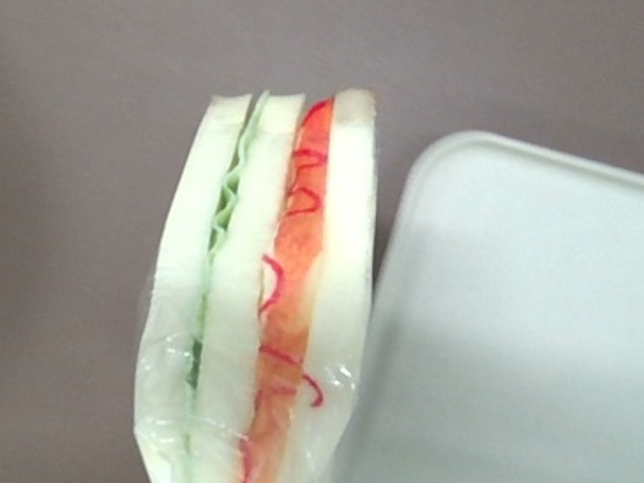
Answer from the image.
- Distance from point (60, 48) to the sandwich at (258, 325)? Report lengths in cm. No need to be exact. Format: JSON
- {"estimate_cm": 29}
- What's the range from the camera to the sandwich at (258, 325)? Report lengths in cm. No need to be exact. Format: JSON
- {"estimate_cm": 15}
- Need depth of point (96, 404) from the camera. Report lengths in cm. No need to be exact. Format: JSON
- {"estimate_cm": 39}
